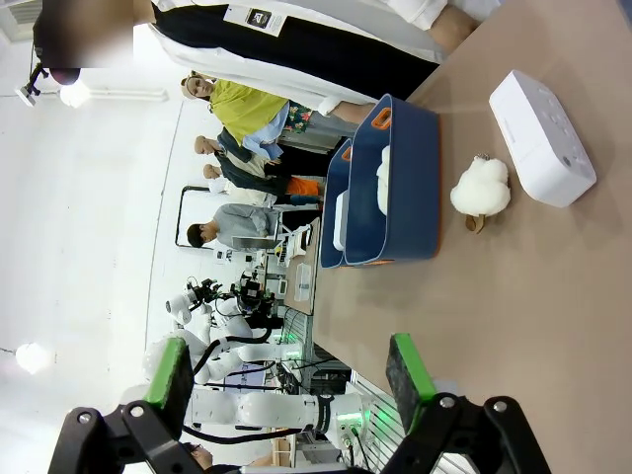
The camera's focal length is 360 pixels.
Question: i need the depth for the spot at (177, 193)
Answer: 457.2 cm.

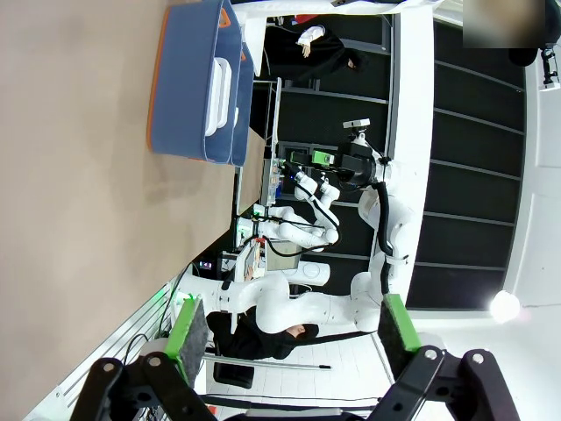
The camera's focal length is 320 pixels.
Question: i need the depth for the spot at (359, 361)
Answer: 326.2 cm.

